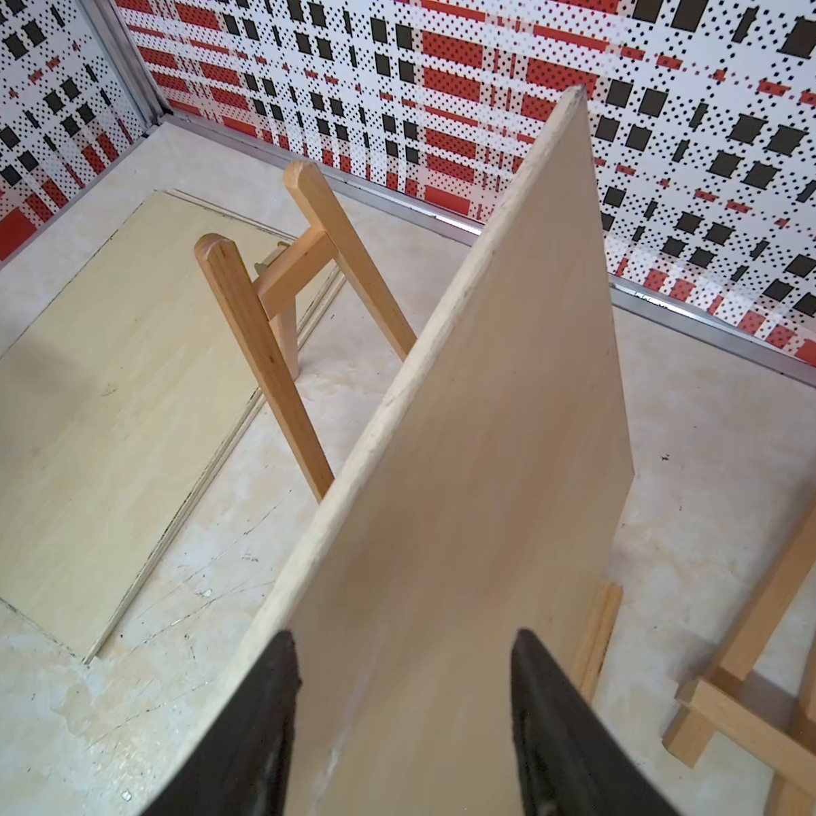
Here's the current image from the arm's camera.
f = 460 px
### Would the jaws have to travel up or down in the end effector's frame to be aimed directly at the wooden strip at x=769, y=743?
down

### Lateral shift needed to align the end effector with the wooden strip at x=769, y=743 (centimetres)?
right 25.2 centimetres

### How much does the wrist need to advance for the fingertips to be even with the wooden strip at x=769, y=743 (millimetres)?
120 millimetres

